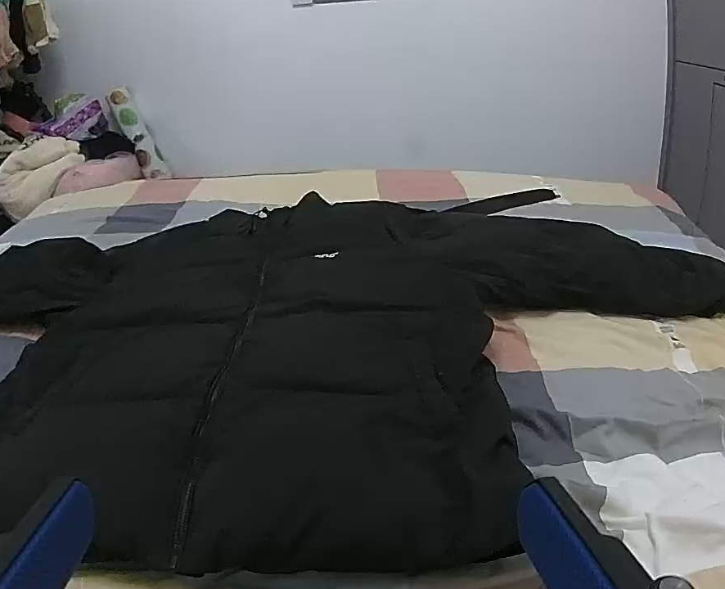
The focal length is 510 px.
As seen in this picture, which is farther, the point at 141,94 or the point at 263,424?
the point at 141,94

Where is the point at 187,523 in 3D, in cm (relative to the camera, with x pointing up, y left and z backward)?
(-16.5, 12.4, -32.1)

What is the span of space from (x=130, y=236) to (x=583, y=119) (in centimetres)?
181.4

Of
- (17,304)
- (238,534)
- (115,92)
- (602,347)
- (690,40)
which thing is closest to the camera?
(238,534)

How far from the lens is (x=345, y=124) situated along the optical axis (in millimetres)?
2074

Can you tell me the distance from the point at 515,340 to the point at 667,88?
6.207 ft

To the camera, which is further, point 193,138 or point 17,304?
point 193,138

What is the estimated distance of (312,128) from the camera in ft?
6.88

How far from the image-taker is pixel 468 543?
11.80 inches

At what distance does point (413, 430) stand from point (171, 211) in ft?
2.89

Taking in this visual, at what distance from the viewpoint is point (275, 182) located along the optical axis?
1.20 m

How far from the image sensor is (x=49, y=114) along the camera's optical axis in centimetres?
204.9

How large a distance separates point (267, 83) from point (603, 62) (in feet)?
4.68

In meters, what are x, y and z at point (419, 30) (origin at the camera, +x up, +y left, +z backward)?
(1.065, -0.252, -1.834)

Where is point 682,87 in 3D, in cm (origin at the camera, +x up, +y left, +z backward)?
(85.2, -130.7, -161.2)

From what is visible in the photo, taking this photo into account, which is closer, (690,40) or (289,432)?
(289,432)

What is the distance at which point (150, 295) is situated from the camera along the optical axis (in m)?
0.65

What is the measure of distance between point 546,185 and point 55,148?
1955 mm

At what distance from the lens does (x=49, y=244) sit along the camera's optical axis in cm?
71.0

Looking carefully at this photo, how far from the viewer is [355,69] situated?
1946 millimetres

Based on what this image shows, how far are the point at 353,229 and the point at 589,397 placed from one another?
42.7 centimetres

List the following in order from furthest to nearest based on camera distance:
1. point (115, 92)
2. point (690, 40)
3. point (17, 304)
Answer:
point (115, 92) > point (690, 40) > point (17, 304)

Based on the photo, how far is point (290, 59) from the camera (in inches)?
76.73
